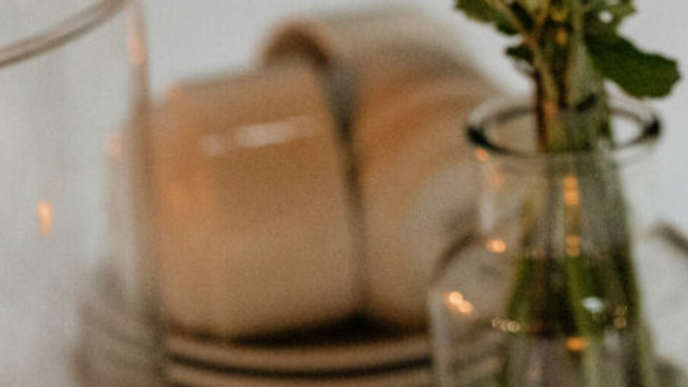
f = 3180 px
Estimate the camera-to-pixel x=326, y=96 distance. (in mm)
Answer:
842
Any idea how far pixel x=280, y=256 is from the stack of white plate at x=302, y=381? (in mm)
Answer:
32
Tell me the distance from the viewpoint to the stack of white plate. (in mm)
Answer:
809
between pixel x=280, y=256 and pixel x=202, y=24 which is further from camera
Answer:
pixel x=202, y=24
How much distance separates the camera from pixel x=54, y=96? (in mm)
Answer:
716
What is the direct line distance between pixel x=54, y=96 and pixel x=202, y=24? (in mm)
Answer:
331
